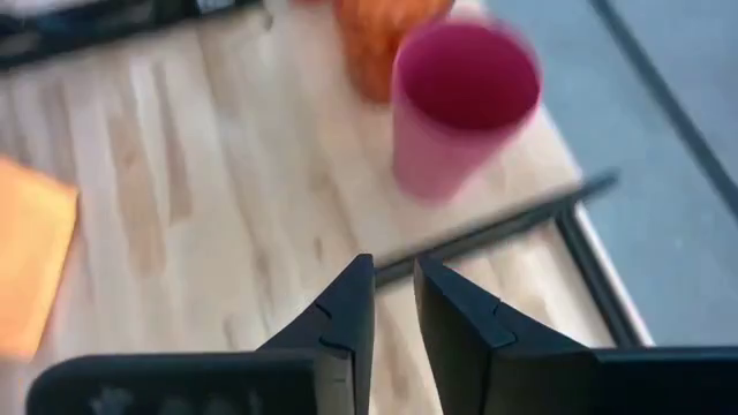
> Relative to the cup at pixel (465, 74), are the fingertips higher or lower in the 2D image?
lower
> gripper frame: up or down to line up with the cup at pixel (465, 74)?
up
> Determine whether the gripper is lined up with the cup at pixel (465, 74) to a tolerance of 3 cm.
nope
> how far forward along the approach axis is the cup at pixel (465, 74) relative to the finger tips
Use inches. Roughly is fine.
6 in
